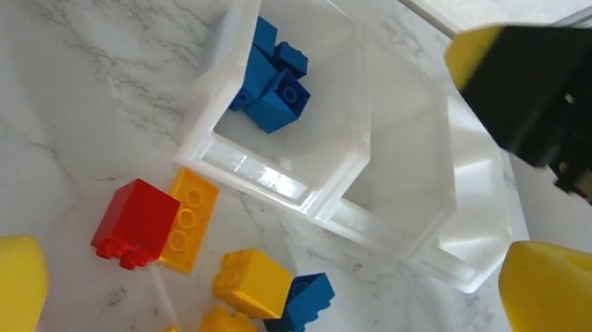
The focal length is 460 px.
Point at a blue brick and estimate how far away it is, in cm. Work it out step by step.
Position in the image: (312, 293)
Endpoints: (273, 331), (327, 277)
Apparent span = √((327 − 273)² + (331 − 277)²) = 76 px
Real span ≈ 5.5 cm
Depth = focal length × real span ÷ apparent span = 460 × 5.5 ÷ 76 = 33.3 cm
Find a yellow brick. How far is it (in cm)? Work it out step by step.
Position in the image: (253, 283)
Endpoints: (220, 269), (287, 296)
Apparent span = √((287 − 220)² + (296 − 269)²) = 72 px
Real span ≈ 4.9 cm
Depth = focal length × real span ÷ apparent span = 460 × 4.9 ÷ 72 = 31.3 cm
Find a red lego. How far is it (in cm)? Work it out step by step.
Position in the image: (132, 233)
Endpoints: (120, 258), (155, 187)
Apparent span = √((155 − 120)² + (258 − 187)²) = 79 px
Real span ≈ 4.4 cm
Depth = focal length × real span ÷ apparent span = 460 × 4.4 ÷ 79 = 25.6 cm
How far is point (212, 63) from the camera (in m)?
0.345
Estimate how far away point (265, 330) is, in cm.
32.3
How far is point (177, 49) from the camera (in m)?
0.362
